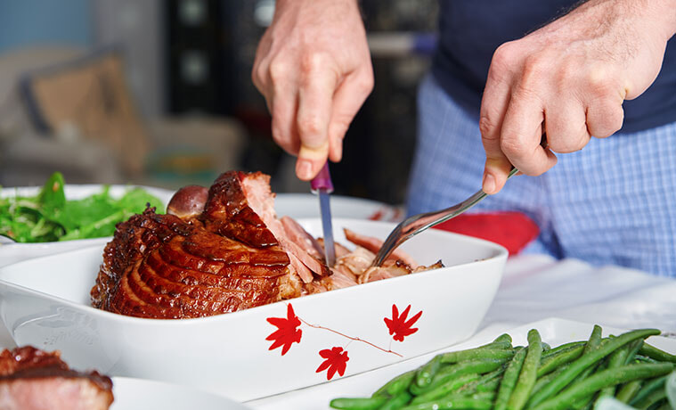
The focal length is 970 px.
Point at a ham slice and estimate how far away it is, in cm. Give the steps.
Pixel: (377, 247)
Edge pixels: (343, 230), (417, 264)
Apparent size = √((417 - 343)² + (264 - 230)²) = 81 px
Real size ≈ 7.4 cm
Distance from the camera = focal length × real size / apparent size = 970 × 7.4 / 81 = 88.6 cm
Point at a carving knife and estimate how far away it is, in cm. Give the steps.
Pixel: (325, 210)
Edge pixels: (324, 164), (330, 266)
Apparent size = √((330 - 324)² + (266 - 164)²) = 102 px
Real size ≈ 9.6 cm
Distance from the camera = focal length × real size / apparent size = 970 × 9.6 / 102 = 91.3 cm
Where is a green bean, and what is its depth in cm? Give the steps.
Pixel: (588, 362)
Edge pixels: (531, 399), (655, 329)
Apparent size = √((655 - 531)² + (399 - 329)²) = 142 px
Real size ≈ 9.8 cm
Distance from the camera = focal length × real size / apparent size = 970 × 9.8 / 142 = 66.9 cm
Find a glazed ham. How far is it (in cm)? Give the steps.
Pixel: (224, 257)
Edge pixels: (101, 265), (409, 257)
Apparent size = √((409 - 101)² + (265 - 257)²) = 308 px
Real size ≈ 23.2 cm
Distance from the camera = focal length × real size / apparent size = 970 × 23.2 / 308 = 73.1 cm
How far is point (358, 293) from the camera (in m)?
0.699
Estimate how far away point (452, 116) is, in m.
1.206
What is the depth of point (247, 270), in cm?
70.5
